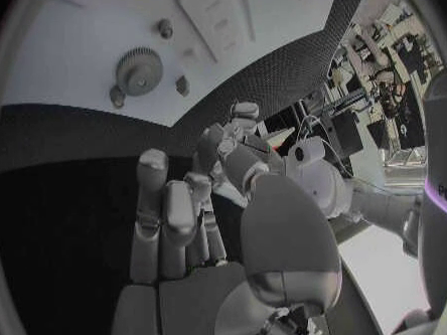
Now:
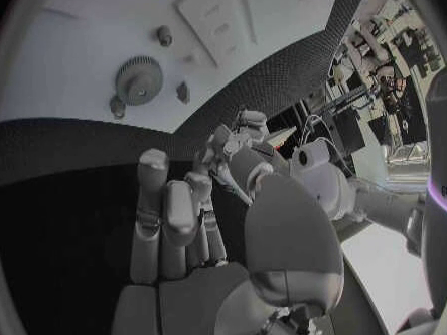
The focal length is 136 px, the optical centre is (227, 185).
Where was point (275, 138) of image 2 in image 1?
[273, 138]
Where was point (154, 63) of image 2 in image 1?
[154, 55]
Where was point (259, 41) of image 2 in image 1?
[257, 39]
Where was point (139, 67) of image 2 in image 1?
[139, 58]
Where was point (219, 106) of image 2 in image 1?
[218, 101]
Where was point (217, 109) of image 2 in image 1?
[216, 104]
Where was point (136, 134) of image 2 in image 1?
[135, 126]
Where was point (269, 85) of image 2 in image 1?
[267, 83]
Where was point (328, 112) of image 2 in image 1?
[327, 114]
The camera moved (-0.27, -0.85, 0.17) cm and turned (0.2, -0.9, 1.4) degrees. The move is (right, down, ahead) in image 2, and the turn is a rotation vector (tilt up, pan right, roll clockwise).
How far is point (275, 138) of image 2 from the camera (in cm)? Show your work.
Same point in image 1: (273, 138)
Lens distortion: too large to triangulate
Estimated depth ≈ 134.7 cm
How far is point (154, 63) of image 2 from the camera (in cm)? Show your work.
Same point in image 1: (154, 55)
Lens distortion: too large to triangulate
Estimated depth ≈ 12.0 cm
